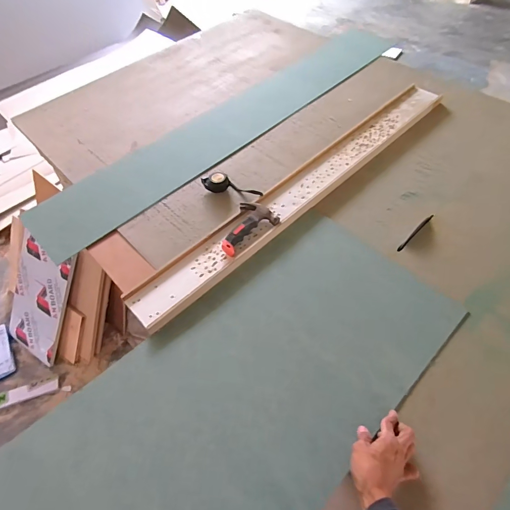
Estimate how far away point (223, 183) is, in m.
0.935
